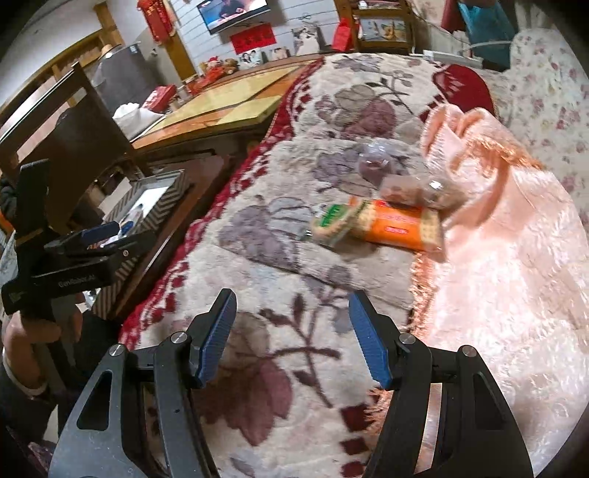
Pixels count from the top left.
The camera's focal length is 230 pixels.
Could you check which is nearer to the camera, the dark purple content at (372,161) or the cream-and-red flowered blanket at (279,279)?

the cream-and-red flowered blanket

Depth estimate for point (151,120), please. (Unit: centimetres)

118.7 cm

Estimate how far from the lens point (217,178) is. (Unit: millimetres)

417 mm

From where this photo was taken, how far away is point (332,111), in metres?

0.415 m

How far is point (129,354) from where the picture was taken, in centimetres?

6.6 cm

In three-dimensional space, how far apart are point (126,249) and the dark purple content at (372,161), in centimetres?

31.9 cm

